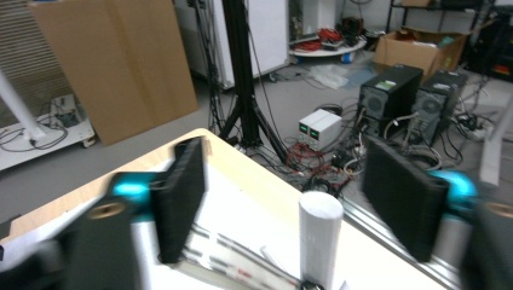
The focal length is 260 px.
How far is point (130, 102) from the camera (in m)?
1.764
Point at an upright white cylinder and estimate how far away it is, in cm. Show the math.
Pixel: (318, 241)
Endpoints: (299, 240), (338, 240)
Size in the image = 338 - 299 = 39 px
Actual size ~ 1.7 cm
Distance from the camera = focal length * actual size / size in the image = 260 * 1.7 / 39 = 11.3 cm
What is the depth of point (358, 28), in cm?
295.3
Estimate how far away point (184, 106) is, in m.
2.016
